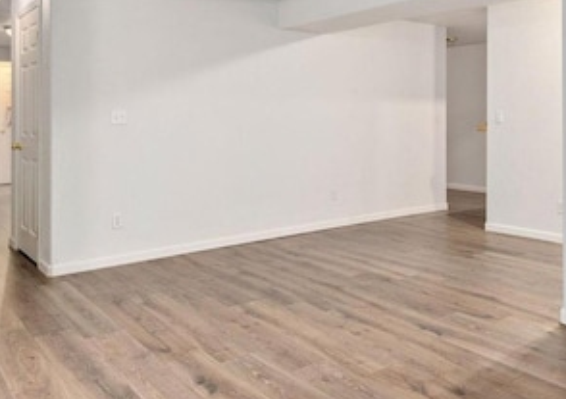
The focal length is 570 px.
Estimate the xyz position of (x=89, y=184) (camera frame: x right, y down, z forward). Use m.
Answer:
(-1.45, -0.15, 4.93)

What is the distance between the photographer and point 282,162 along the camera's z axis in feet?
19.0

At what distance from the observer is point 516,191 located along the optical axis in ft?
17.9

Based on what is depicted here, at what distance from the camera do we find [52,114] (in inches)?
186

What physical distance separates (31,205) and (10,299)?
125 cm

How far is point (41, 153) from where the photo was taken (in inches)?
194

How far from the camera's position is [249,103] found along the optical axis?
5541mm

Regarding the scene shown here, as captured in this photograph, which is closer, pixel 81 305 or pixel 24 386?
pixel 24 386

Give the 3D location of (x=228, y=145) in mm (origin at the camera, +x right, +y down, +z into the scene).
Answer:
(-462, -516, 5482)

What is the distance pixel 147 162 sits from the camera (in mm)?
5135

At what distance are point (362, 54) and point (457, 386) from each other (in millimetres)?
4478

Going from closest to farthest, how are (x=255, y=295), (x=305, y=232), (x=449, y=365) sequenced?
(x=449, y=365) → (x=255, y=295) → (x=305, y=232)

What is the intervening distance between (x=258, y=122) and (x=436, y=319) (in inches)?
115

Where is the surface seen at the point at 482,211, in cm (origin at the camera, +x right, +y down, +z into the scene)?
(251, 15, 692)

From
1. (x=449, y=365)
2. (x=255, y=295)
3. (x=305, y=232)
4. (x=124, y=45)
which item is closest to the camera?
(x=449, y=365)

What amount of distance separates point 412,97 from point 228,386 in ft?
15.8

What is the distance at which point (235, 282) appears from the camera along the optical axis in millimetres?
4372

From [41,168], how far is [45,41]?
980mm

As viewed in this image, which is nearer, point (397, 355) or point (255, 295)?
point (397, 355)

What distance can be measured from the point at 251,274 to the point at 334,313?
111 centimetres

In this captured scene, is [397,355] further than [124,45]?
No

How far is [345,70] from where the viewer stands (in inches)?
242

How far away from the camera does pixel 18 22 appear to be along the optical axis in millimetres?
5654
